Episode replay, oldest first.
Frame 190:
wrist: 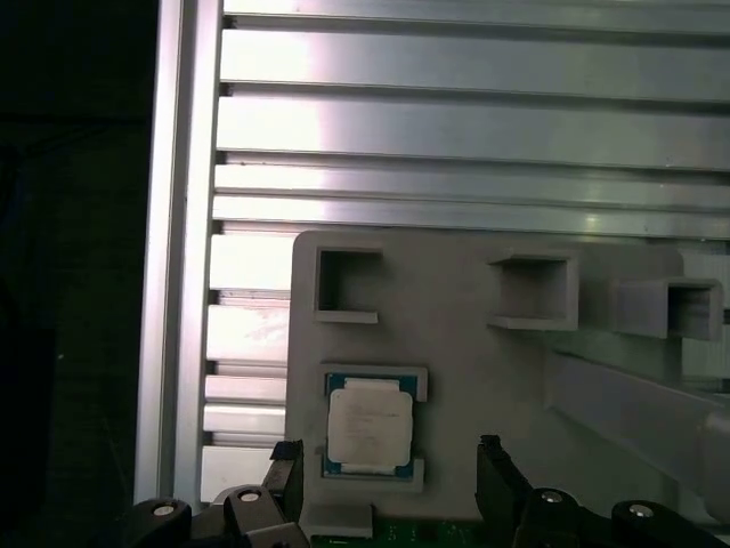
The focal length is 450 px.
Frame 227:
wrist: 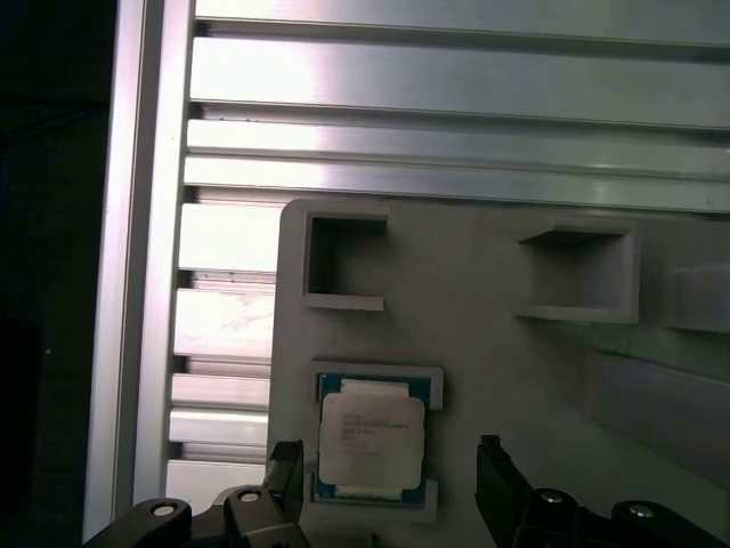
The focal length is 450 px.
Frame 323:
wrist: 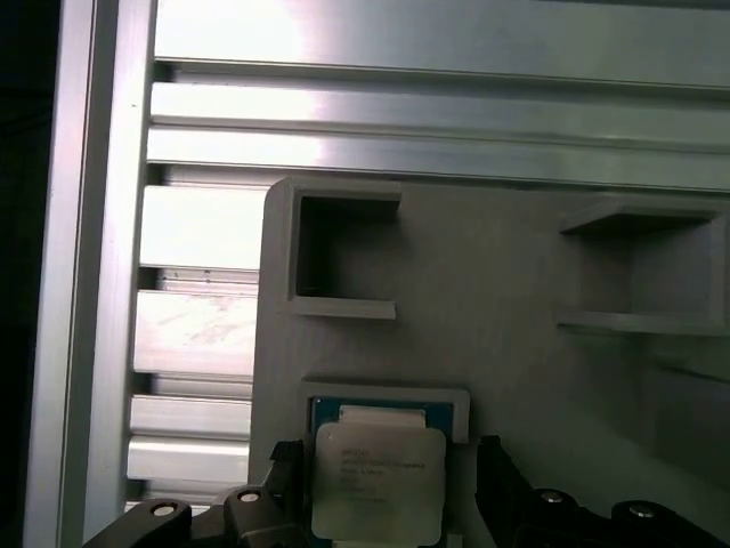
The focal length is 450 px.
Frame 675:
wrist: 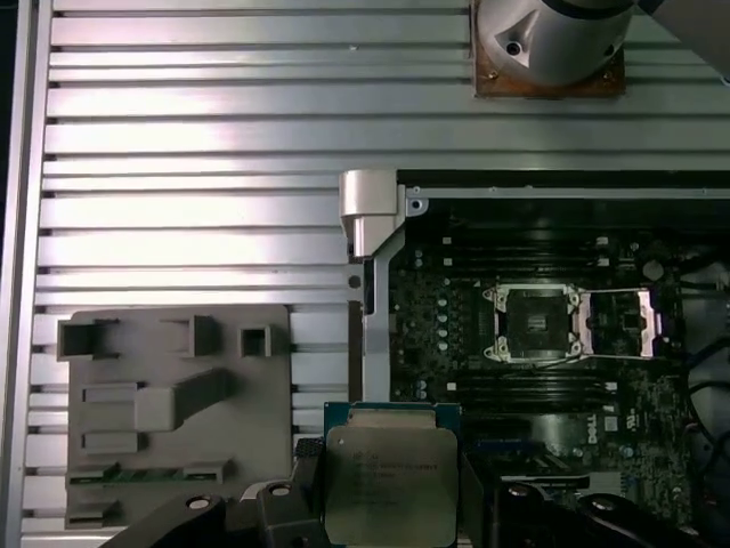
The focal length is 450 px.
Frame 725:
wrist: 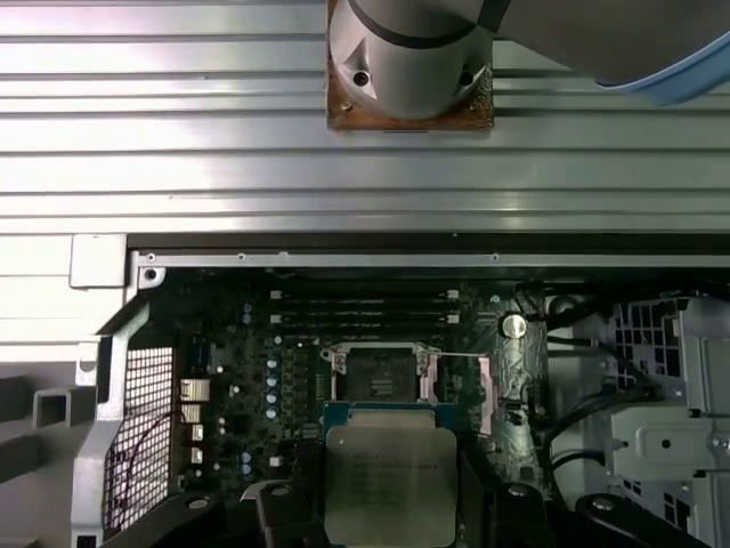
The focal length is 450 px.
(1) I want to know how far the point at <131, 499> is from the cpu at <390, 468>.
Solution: Between the point at <131, 499> and the cpu at <390, 468>, the distance is 210 mm.
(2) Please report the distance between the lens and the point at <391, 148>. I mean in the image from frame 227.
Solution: The distance between the lens and the point at <391, 148> is 213 mm.
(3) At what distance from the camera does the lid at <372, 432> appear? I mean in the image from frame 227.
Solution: The z-distance from the camera to the lid at <372, 432> is 186 mm.
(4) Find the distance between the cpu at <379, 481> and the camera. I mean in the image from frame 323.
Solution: In camera coordinates, the cpu at <379, 481> has a depth of 146 mm.
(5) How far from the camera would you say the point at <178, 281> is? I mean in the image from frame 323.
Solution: The distance between the lens and the point at <178, 281> is 173 mm.
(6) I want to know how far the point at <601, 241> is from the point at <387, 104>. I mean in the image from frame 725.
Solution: The distance from the point at <601, 241> to the point at <387, 104> is 235 mm.
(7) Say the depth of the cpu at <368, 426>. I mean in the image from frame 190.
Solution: The image puts the cpu at <368, 426> at a depth of 231 mm.
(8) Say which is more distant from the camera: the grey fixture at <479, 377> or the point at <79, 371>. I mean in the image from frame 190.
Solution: Looking at the grey fixture at <479, 377> and the point at <79, 371>, the one further back is the point at <79, 371>.
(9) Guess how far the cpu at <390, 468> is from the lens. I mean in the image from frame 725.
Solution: The estimated depth of the cpu at <390, 468> from the camera is 146 mm.
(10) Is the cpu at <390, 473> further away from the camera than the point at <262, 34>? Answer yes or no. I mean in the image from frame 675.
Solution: no
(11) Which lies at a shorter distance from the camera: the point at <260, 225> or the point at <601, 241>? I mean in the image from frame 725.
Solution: Of the point at <260, 225> and the point at <601, 241>, the lower depth value goes to the point at <601, 241>.
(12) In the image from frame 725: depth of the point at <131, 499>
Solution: The depth of the point at <131, 499> is 273 mm.
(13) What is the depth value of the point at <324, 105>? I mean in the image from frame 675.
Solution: The camera is separated from the point at <324, 105> by 475 mm.
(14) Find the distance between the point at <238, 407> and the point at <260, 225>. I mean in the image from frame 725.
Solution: Taking depth into account, the point at <238, 407> and the point at <260, 225> are 163 mm apart.
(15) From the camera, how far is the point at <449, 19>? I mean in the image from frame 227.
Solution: Along the camera's viewing axis, the point at <449, 19> is 214 mm out.
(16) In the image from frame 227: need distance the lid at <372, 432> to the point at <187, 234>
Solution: The direct distance between the lid at <372, 432> and the point at <187, 234> works out to 123 mm.
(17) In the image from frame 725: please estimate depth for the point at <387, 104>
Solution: Along the camera's viewing axis, the point at <387, 104> is 403 mm out.
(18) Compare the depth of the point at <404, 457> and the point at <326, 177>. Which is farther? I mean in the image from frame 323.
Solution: Of the point at <404, 457> and the point at <326, 177>, the one farther from the camera is the point at <326, 177>.
